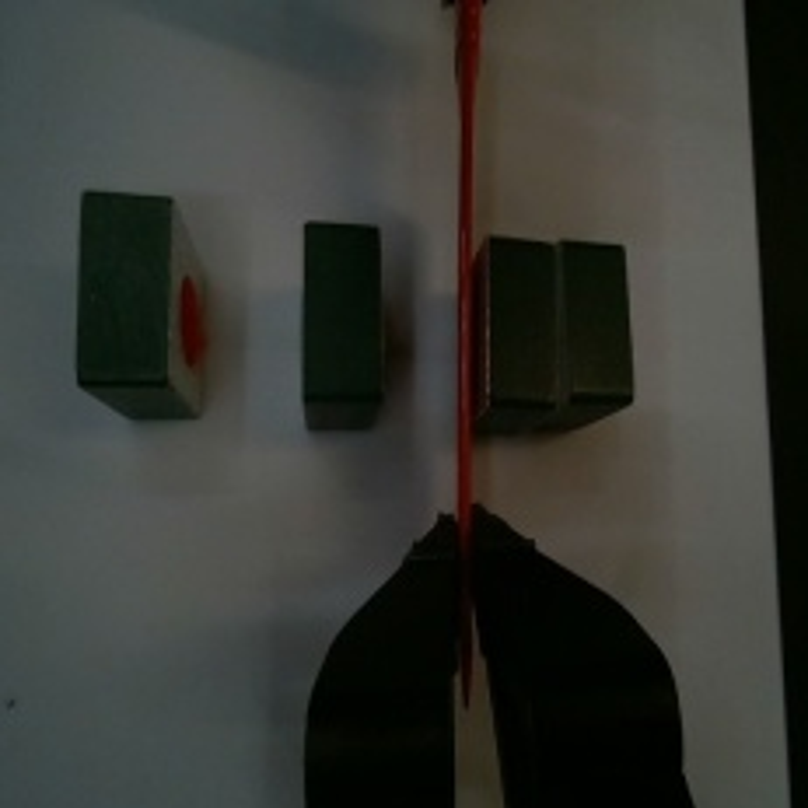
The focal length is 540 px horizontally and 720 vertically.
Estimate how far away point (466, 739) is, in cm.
14.4
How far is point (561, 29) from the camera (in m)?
0.18
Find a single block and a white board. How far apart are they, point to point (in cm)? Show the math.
Single block: at (348, 323), depth ≈ 11.7 cm
White board: at (250, 561), depth ≈ 14.1 cm
Difference in the image plane ≈ 5.2 cm
Depth difference = 14.1 - 11.7 = 2.4 cm
Distance = √(difference in the image plane² + depth difference²) = √(5.2² + 2.4²) = 5.7 cm
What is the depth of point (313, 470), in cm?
14.7
